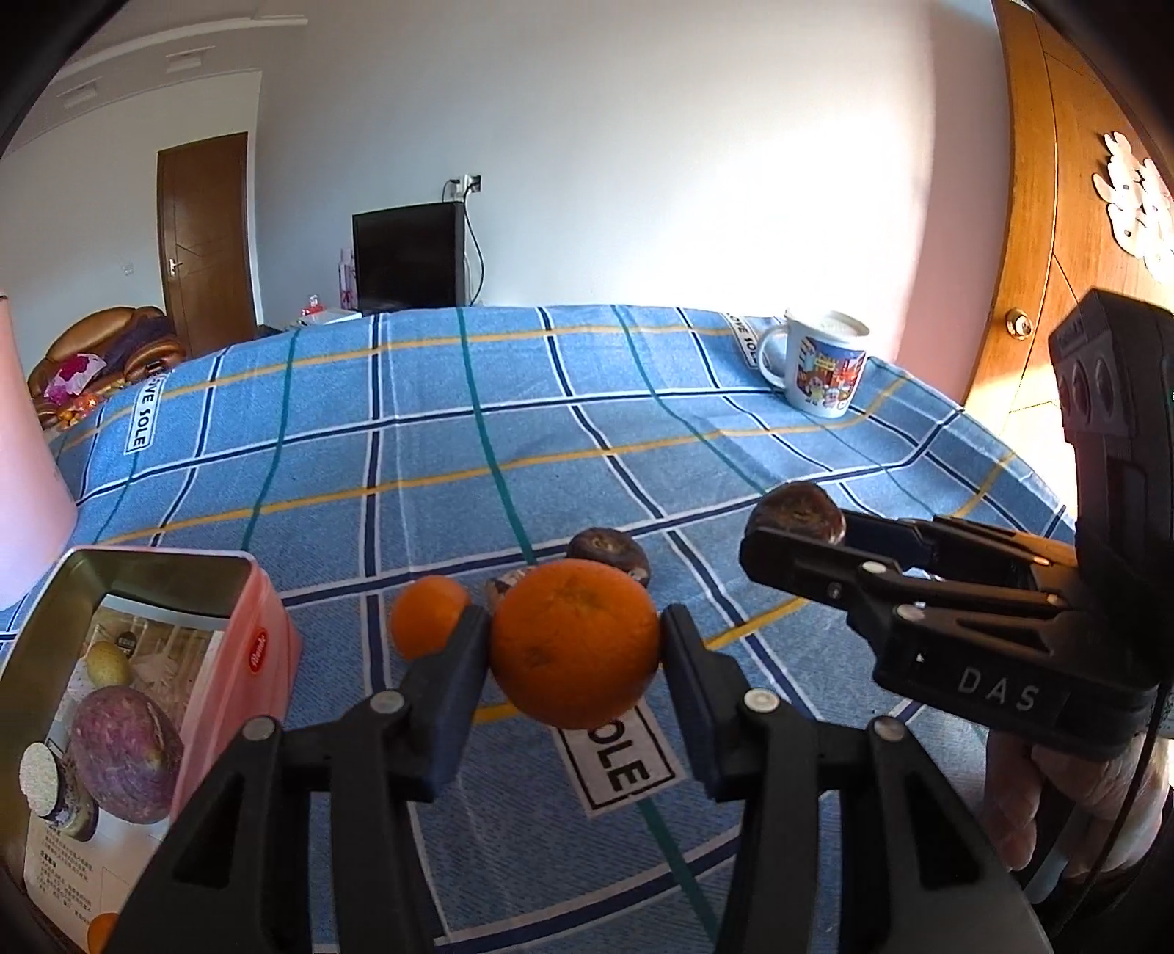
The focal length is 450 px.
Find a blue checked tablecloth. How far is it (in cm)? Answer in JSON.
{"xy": [439, 456], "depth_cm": 28.4}
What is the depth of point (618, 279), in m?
1.24
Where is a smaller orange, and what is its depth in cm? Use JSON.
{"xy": [425, 615], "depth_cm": 14.9}
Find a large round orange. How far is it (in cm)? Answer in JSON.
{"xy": [574, 641], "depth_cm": 10.1}
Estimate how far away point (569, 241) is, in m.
1.26
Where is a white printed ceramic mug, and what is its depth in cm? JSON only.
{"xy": [821, 370], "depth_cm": 37.2}
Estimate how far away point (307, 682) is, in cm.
14.6
